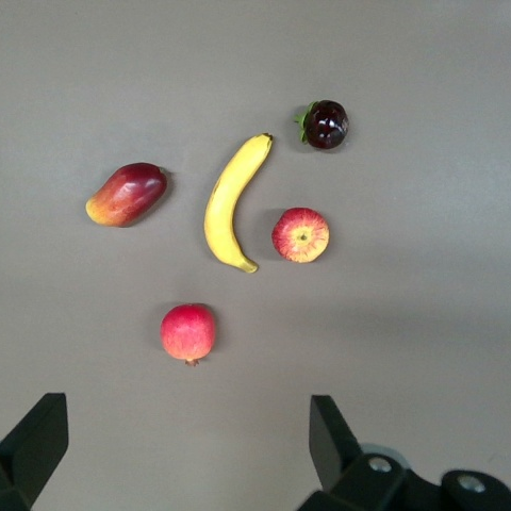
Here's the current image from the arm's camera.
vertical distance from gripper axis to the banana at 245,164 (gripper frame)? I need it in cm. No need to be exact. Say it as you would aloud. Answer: Up fifteen centimetres
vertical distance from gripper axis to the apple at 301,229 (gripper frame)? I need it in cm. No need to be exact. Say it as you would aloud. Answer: Up seven centimetres
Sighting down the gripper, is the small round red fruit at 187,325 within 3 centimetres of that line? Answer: Nope
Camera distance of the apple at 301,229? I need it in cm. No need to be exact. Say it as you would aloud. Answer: Fifty-three centimetres
